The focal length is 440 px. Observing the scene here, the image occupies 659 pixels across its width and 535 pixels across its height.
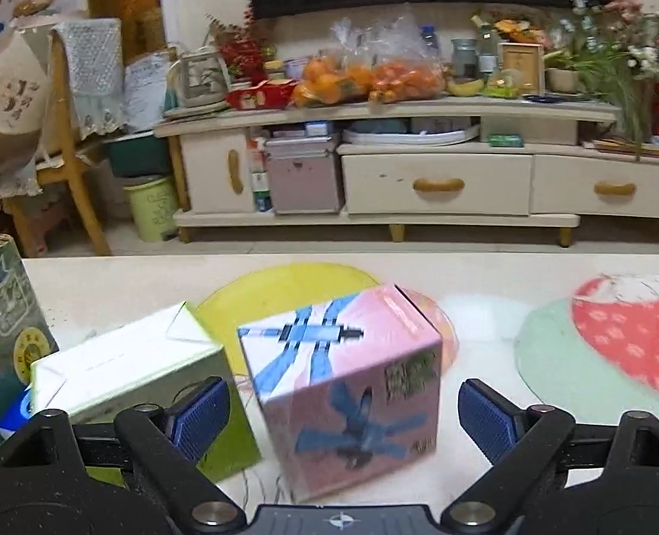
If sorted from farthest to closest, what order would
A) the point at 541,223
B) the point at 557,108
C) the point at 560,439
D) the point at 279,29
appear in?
the point at 279,29, the point at 541,223, the point at 557,108, the point at 560,439

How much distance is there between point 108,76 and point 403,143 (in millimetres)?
1067

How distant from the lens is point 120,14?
1.413m

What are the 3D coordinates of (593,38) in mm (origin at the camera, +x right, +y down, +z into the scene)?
(848, -756, 1106)

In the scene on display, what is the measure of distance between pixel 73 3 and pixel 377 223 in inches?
62.80

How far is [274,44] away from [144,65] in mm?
511

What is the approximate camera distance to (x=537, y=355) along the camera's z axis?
0.254 m

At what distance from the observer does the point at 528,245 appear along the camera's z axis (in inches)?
49.42

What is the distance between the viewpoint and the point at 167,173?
1459 mm

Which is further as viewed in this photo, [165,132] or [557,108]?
[165,132]

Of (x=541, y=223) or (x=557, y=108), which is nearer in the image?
(x=557, y=108)

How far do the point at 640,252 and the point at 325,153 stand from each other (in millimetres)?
1033

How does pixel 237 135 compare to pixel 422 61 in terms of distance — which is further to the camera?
pixel 237 135

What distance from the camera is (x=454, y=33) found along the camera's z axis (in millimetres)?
1286

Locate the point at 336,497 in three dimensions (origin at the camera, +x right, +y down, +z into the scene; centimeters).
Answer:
(0.2, 10.7, 18.7)

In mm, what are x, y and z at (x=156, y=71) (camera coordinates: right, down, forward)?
(-648, -732, 1445)

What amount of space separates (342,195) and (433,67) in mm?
472

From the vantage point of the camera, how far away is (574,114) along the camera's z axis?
1.078 meters

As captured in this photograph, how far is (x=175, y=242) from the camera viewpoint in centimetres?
154.1

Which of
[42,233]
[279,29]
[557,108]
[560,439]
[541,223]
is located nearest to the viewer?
[560,439]

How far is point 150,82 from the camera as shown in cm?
145.1

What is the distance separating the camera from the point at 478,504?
6.1cm

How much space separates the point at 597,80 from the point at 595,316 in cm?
125.6
